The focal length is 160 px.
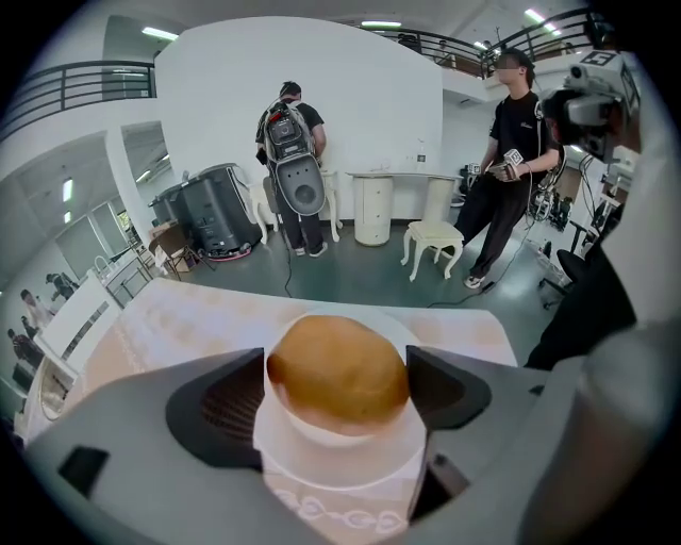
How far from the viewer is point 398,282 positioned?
1.29m

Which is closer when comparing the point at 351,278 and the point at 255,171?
the point at 351,278

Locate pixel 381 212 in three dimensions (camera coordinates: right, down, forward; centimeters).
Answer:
(39.5, -58.1, 148.0)

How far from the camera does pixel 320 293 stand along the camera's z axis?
4.157ft

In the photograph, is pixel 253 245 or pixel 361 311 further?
pixel 253 245

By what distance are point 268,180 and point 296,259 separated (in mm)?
850

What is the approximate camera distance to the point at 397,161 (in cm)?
158.7

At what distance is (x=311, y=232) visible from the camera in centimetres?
151.9

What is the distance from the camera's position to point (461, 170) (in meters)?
1.67

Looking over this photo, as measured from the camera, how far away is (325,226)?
2153 mm

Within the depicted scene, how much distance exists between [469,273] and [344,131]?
1.97 meters

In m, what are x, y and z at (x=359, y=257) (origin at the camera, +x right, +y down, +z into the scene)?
(0.184, -0.150, 1.593)

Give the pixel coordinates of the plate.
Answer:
(341, 459)

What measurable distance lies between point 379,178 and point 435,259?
0.93 metres

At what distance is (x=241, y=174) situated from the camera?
162.6 centimetres

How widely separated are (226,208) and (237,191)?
0.897 ft

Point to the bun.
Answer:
(338, 372)

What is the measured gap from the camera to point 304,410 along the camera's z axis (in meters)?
0.07

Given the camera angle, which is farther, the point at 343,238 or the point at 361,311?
the point at 343,238
